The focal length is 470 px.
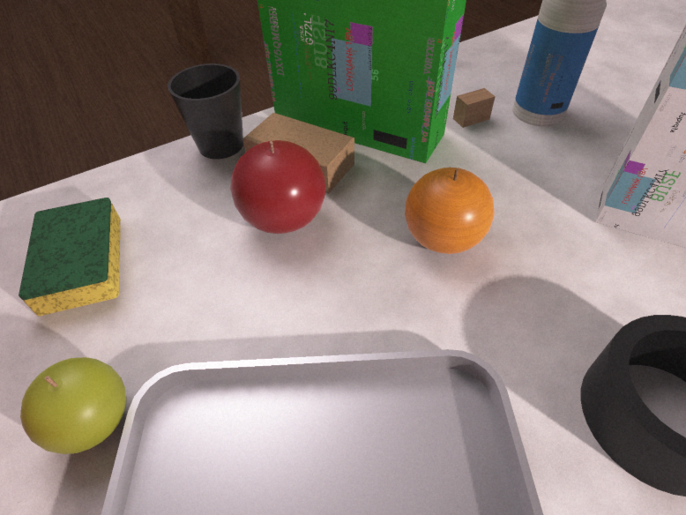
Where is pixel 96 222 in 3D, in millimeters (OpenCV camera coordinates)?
(-217, -31, 411)

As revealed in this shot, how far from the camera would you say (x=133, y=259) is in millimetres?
421

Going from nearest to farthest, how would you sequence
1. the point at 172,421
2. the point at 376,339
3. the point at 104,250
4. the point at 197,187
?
the point at 172,421 → the point at 376,339 → the point at 104,250 → the point at 197,187

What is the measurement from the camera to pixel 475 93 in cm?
53.1

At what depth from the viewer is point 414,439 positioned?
308 mm

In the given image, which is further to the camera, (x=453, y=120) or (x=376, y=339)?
(x=453, y=120)

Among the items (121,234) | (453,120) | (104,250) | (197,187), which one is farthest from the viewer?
(453,120)

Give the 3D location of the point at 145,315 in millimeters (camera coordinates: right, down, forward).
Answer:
(-161, 47, 381)

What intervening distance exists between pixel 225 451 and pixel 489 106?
44.8cm

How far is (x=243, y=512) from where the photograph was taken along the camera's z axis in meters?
0.283

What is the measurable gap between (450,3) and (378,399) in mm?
317

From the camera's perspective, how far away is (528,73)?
509 millimetres

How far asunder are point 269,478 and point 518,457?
0.503 ft

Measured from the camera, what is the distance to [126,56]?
2.118m

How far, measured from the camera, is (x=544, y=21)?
0.467m

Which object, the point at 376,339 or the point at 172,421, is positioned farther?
the point at 376,339

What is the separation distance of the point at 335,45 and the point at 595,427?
386 millimetres

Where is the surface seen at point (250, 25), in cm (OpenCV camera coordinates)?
(-45.5, -114.6, 230.0)

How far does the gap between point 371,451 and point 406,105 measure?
318 millimetres

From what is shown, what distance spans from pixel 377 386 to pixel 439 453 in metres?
0.059

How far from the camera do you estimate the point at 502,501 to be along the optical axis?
11.16 inches

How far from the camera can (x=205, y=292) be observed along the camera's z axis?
39.5 centimetres

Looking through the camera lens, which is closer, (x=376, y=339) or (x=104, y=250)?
(x=376, y=339)
